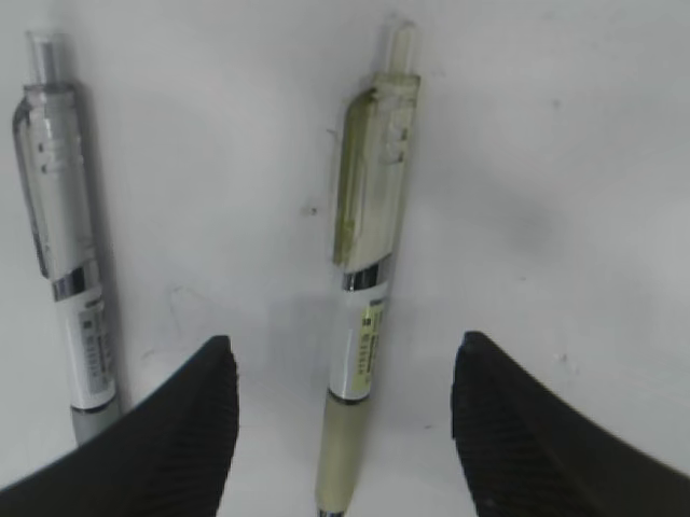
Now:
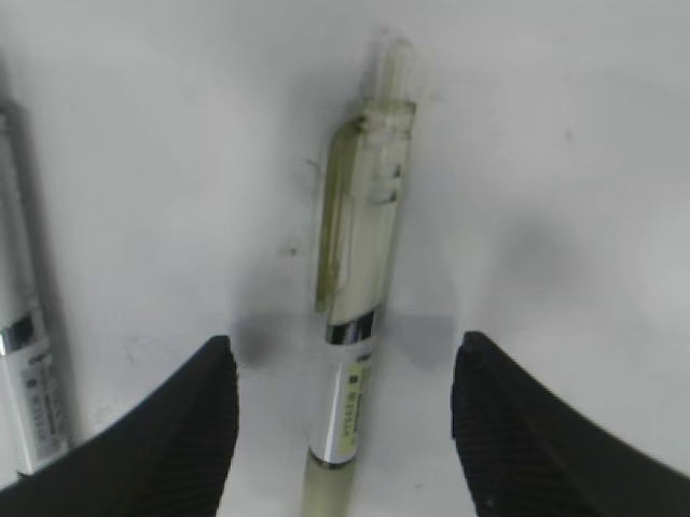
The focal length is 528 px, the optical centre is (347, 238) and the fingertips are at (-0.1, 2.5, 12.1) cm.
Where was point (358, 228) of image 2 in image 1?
[370, 186]
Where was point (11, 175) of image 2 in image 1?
[76, 141]
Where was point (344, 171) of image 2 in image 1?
[358, 136]
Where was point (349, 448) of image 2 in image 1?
[364, 386]
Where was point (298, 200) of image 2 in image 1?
[318, 165]
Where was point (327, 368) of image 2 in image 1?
[343, 312]
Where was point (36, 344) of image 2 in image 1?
[91, 290]
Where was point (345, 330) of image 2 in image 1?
[359, 277]
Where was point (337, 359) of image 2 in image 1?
[352, 304]
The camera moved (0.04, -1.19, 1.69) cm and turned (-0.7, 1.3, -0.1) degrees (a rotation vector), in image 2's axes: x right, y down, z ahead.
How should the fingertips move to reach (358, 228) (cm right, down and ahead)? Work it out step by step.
Same point in image 1: (370, 186)
Lens distortion: small
Corrected for the turn = (370, 186) rotated by (0.7, -1.3, 0.1) degrees = (358, 180)
Shift in y = 180 - 228 = -48 px
Pixels from centre = 180 - 238 = -58 px
Depth = (focal length * move down - pixels from centre * move ahead) / shift = (528 * (-1.19) - (-58) * 1.69) / (-48) = (-628.32 - (-98.02)) / (-48) = -530.3 / (-48) = 11.0 cm
Right of the camera = (x - centre x) * depth / focal length = (358 - 347) * 11.0 / 528 = 0.2 cm
Down from the camera = (y - centre y) * depth / focal length = (228 - 238) * 11.0 / 528 = -0.2 cm
From the fingertips = (right, down, depth) - fingertips = (0.2, -0.2, 11.0) - (-0.1, 2.5, 12.1) = (0.3, -2.7, -1.1) cm
Between the fingers? no
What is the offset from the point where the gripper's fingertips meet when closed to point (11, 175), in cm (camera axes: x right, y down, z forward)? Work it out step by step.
Same point in image 1: (76, 141)
Lens distortion: small
Corrected for the turn = (76, 141) rotated by (0.7, -1.3, 0.1) degrees = (60, 133)
Shift in x = 60 - 11 = 49 px
Pixels from centre = 60 - 347 = -287 px
Depth = (focal length * move right - pixels from centre * move ahead) / shift = (528 * 0.04 - (-287) * 1.69) / 49 = (21.12 - (-485.03)) / 49 = 506.15 / 49 = 10.3 cm
Right of the camera = (x - centre x) * depth / focal length = (11 - 347) * 10.3 / 528 = -6.6 cm
Down from the camera = (y - centre y) * depth / focal length = (175 - 238) * 10.3 / 528 = -1.2 cm
From the fingertips = (right, down, depth) - fingertips = (-6.6, -1.2, 10.3) - (-0.1, 2.5, 12.1) = (-6.5, -3.7, -1.8) cm
Between the fingers? no
